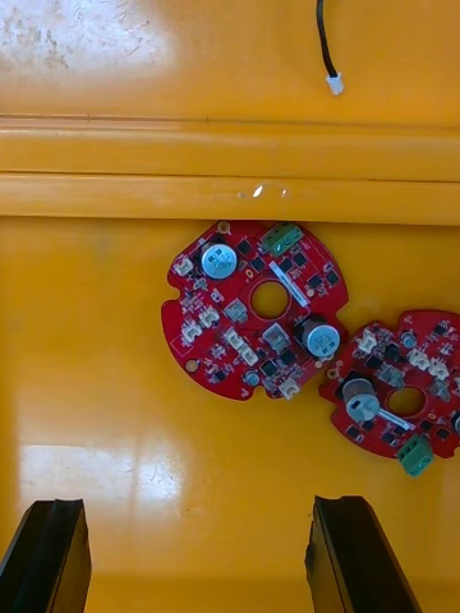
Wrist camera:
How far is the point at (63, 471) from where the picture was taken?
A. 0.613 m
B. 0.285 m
B
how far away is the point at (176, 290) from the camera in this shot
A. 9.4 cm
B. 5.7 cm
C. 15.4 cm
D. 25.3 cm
D
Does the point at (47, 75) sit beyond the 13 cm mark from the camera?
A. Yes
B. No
A
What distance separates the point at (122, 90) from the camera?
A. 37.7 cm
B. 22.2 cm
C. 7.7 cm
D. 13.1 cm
B
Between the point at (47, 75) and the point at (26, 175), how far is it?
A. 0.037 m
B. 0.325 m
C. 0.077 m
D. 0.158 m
C
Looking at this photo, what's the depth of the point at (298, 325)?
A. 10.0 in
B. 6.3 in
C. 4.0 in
A
